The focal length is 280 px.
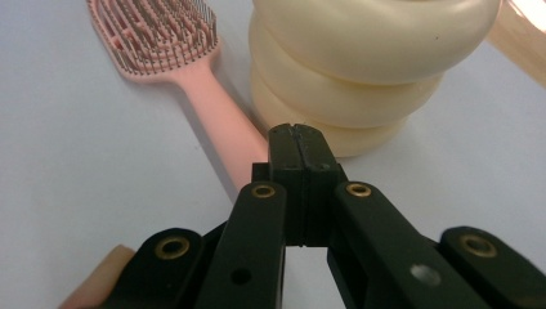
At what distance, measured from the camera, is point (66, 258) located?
13.8 cm

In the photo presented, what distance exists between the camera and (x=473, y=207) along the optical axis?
169mm

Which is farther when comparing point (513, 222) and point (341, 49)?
point (513, 222)

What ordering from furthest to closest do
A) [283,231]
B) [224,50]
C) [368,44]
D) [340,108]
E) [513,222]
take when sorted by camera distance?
[224,50] > [513,222] > [340,108] > [368,44] > [283,231]

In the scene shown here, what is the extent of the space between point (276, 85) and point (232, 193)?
6.6 cm

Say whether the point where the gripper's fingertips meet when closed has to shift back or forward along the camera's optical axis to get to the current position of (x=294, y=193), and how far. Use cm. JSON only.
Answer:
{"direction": "back", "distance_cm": 3.0}

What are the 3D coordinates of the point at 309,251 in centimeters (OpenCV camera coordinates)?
(2.0, 5.2, 15.0)

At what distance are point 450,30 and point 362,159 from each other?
96 millimetres

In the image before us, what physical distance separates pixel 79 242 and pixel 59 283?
0.064 ft

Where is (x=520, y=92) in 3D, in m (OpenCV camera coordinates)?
(0.192, -0.048, 0.215)

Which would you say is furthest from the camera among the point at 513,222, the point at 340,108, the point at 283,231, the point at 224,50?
the point at 224,50

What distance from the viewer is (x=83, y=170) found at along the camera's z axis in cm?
15.9

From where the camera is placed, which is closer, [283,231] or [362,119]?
[283,231]

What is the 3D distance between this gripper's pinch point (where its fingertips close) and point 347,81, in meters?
0.044

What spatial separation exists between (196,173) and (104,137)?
0.202ft

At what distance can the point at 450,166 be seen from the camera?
181 millimetres

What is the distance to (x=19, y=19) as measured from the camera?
0.205 m

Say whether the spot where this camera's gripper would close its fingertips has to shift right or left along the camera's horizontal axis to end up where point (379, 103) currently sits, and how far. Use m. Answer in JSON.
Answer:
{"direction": "right", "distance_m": 0.039}

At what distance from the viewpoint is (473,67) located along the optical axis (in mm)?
222

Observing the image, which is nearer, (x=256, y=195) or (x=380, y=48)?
(x=256, y=195)

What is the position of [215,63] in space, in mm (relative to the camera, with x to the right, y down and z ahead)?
(-41, -65, 202)

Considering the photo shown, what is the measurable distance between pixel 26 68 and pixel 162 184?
0.425 feet

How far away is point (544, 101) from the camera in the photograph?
21.3cm

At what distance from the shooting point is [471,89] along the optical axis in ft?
0.696

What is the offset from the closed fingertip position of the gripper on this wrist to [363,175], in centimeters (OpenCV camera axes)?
(4.7, 0.7, 6.0)

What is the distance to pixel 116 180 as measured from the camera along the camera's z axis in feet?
0.519

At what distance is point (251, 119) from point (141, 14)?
0.343 feet
